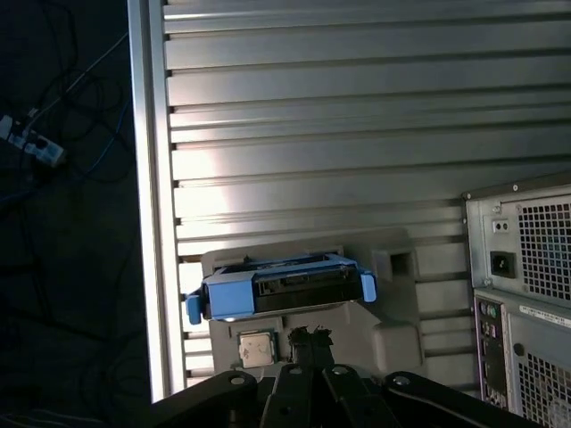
lens-to-surface at (x=168, y=287) distance ... 0.36 m.
viewer distance to the surface at (x=458, y=242) ... 0.38 m.
distance the surface at (x=168, y=287) to the surface at (x=153, y=52) ... 0.25 m.
direct distance the surface at (x=191, y=192)–the surface at (x=326, y=319) ... 0.19 m.
depth at the surface at (x=476, y=135) ... 0.38 m.
camera range to the surface at (x=153, y=52) ... 0.37 m.
the surface at (x=383, y=195) range from camera ... 0.37 m.
